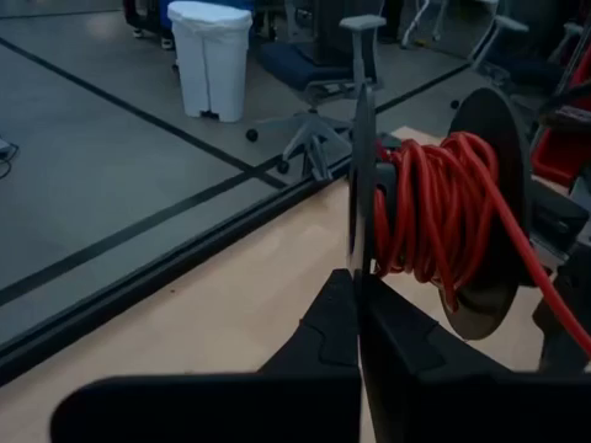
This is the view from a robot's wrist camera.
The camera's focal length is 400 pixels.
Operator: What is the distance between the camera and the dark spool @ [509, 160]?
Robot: The estimated depth of the dark spool @ [509, 160] from the camera is 10.6 centimetres.
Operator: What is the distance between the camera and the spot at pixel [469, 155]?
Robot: The estimated depth of the spot at pixel [469, 155] from the camera is 10.9 centimetres.
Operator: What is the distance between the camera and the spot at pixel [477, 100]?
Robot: The estimated depth of the spot at pixel [477, 100] from the camera is 12.6 centimetres.
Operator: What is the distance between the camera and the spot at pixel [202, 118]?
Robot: The estimated depth of the spot at pixel [202, 118] from the camera is 254.8 centimetres.
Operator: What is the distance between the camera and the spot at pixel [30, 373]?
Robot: The estimated depth of the spot at pixel [30, 373] from the camera is 31.4 centimetres.
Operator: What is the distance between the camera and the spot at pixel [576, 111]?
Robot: The estimated depth of the spot at pixel [576, 111] from the camera is 144.7 centimetres.
